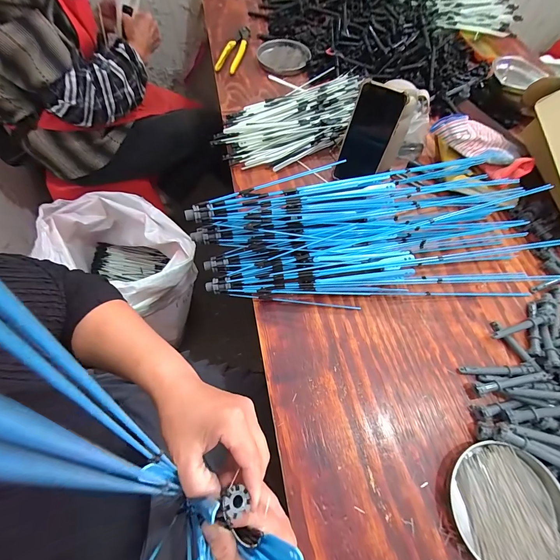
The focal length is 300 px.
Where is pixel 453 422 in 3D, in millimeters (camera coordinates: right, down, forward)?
(229, 188, 395)

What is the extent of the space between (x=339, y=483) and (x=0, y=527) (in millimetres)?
313

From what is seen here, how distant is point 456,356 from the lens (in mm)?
432

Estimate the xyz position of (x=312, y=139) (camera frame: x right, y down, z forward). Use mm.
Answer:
(62, -273, 579)

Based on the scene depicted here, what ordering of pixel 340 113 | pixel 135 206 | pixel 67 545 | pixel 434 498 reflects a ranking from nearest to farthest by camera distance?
pixel 67 545, pixel 434 498, pixel 340 113, pixel 135 206

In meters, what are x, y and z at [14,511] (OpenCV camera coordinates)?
(-0.156, 0.136, 0.175)

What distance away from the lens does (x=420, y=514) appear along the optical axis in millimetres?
346

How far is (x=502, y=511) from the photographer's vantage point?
1.120ft

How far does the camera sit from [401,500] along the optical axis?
0.35 m

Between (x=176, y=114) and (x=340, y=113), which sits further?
(x=176, y=114)

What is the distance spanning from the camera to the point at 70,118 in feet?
2.13

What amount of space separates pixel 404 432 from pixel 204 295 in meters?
0.94

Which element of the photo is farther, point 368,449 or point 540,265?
point 540,265

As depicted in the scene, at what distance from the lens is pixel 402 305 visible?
46.6cm

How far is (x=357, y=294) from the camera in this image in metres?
0.46

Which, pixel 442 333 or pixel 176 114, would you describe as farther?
pixel 176 114

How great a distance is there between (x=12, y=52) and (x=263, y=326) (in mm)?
665

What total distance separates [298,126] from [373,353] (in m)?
0.43

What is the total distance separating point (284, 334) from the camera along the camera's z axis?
43.5 cm

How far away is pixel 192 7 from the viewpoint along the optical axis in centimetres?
102.1

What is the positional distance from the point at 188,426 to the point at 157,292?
58.5cm

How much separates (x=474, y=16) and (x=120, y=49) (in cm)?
97.3

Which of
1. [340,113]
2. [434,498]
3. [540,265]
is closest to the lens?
[434,498]
